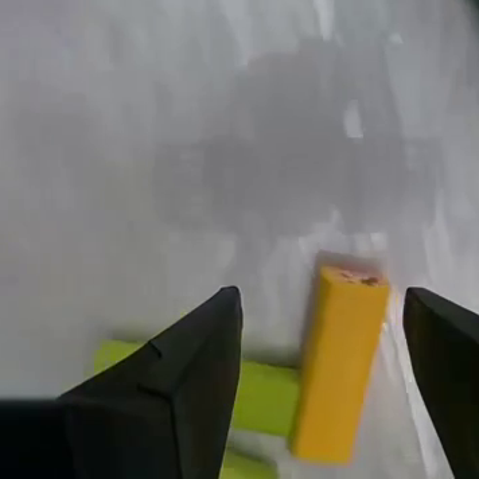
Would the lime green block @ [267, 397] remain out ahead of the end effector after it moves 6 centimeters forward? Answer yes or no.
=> No
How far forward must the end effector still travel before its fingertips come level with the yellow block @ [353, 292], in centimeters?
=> 4.1 centimeters
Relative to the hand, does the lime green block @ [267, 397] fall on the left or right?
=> Left
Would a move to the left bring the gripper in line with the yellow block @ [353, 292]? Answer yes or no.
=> No
